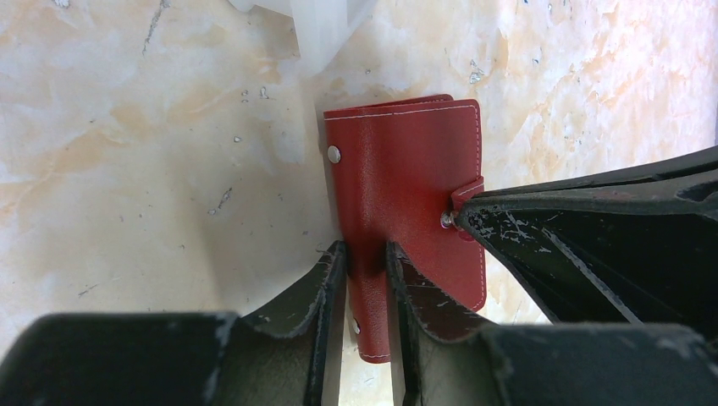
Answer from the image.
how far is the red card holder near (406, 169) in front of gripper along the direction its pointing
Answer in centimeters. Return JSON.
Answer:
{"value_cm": 2.2}
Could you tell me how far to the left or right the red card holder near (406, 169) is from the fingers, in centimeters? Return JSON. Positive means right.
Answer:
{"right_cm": 1.7}
